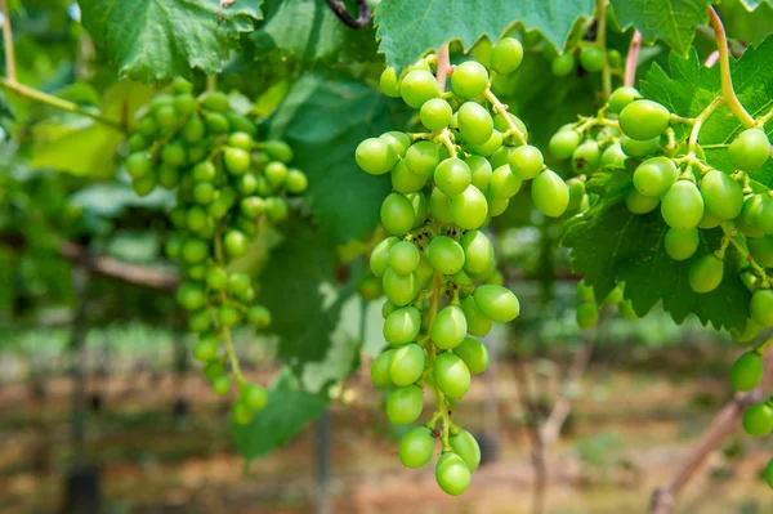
How long is the cluster of green grapes at pixel (448, 246), measured along its longest visible side?
A: 40.9 cm B: 24.8 cm C: 67.6 cm D: 15.0 cm
-> D
The unripe grape at pixel (550, 193) less wide than 3 cm?
A: Yes B: No
-> A
I need the width of the grape stem at pixel (727, 71). Give it in centimetres.
-> 0.3 cm
